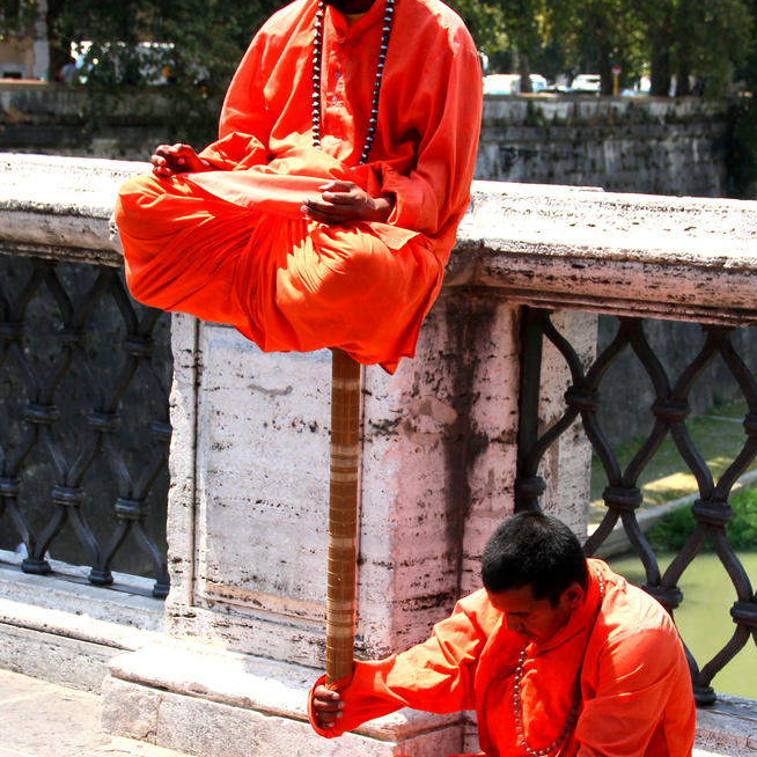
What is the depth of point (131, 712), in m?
7.035
